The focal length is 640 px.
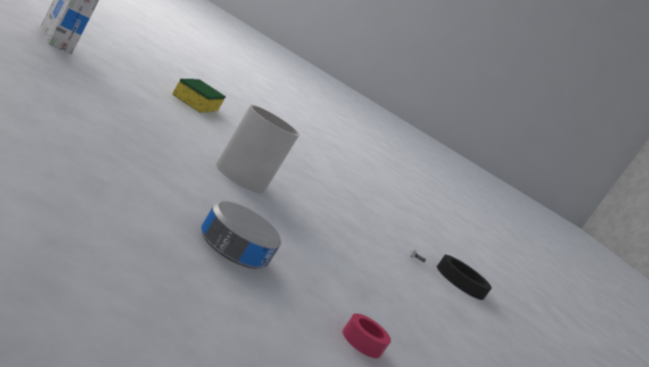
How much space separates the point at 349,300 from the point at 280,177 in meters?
0.381

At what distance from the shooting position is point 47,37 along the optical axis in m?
1.022

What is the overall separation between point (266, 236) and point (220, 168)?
26.9 centimetres

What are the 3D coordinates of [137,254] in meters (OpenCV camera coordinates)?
(-0.166, 0.063, 0.563)

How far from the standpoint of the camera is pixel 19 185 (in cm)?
55.6

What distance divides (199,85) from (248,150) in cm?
36.1

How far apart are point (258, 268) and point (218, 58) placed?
136.2 cm

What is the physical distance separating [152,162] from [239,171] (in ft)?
0.484

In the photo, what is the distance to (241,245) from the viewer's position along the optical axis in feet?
2.153

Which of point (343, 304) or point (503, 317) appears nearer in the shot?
point (343, 304)

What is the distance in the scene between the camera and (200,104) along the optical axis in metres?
1.170

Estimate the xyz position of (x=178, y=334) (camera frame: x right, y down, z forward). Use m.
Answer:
(-0.112, 0.116, 0.489)

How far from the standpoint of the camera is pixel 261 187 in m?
0.931

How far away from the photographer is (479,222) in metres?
1.984

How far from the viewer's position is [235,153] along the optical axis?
91.2cm

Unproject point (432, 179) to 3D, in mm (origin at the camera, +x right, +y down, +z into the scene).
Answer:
(387, -13, 2276)

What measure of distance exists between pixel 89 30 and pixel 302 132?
1.841ft

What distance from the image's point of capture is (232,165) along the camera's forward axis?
91.3 centimetres

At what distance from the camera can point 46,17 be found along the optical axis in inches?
42.07
